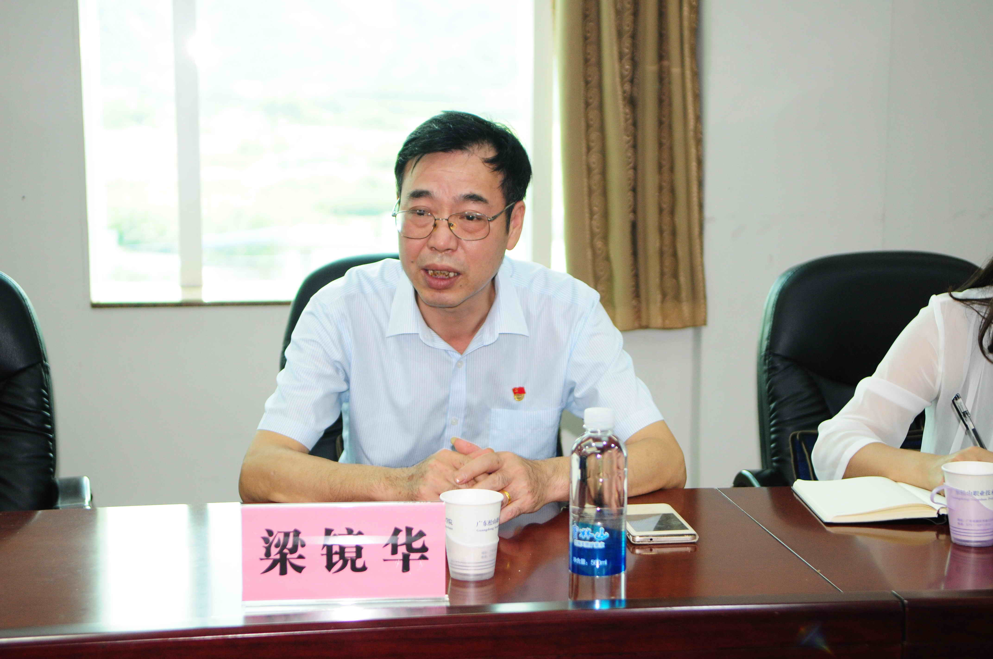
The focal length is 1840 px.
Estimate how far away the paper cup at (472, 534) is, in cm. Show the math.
Opposite edges: (471, 488), (471, 580)
True size: about 10.6 cm
Apparent size = 580 - 488 = 92 px
Distance = focal length * true size / apparent size = 1840 * 10.6 / 92 = 212.0 cm
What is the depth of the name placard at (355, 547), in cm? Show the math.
Opposite edges: (241, 555), (445, 552)
True size: about 22.4 cm
Apparent size = sqrt((445 - 241)^2 + (555 - 552)^2) = 204 px
Distance = focal length * true size / apparent size = 1840 * 22.4 / 204 = 202.0 cm
